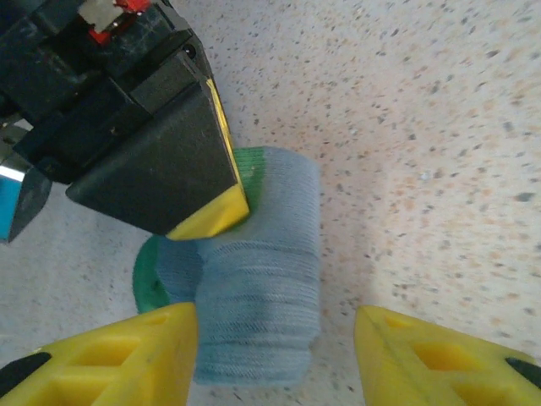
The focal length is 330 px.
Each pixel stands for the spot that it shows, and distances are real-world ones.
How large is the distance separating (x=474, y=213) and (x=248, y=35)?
0.575 ft

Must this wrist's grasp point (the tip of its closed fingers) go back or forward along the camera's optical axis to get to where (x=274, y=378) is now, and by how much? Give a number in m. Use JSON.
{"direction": "forward", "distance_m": 0.028}

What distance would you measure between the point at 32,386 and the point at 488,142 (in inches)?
6.23

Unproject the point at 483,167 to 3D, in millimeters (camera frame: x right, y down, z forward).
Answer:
(85, -14, 130)

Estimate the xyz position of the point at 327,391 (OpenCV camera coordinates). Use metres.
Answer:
(0.025, 0.084, 0.145)

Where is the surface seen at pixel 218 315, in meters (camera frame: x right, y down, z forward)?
(-0.020, 0.043, 0.126)

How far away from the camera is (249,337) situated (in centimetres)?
12.1

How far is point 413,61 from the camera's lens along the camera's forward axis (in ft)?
0.505

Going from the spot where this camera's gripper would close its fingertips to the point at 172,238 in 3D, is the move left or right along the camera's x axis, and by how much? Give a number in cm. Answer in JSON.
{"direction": "left", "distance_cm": 3.9}

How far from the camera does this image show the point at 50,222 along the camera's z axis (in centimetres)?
31.7

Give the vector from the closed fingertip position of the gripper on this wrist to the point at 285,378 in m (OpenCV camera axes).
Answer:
(0.004, 0.032, 0.031)

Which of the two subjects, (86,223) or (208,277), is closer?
(208,277)

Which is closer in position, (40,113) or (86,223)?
(40,113)

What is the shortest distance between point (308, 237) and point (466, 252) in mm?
62

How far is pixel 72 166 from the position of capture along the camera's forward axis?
10.9 centimetres

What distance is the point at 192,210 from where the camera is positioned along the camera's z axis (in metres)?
0.121

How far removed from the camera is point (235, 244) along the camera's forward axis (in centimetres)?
13.4

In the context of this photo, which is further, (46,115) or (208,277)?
(208,277)

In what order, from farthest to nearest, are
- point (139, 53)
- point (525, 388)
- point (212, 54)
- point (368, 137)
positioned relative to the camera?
point (212, 54)
point (368, 137)
point (139, 53)
point (525, 388)

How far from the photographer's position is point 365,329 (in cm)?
8.3

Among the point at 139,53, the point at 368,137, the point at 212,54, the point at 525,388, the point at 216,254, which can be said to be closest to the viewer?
the point at 525,388

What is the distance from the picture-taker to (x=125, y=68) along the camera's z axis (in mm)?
96

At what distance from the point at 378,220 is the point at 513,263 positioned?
0.052 meters

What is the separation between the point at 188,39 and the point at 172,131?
53mm

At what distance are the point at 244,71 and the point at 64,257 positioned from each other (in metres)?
0.227

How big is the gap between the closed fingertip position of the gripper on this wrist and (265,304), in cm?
3.2

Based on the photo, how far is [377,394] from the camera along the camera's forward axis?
0.075m
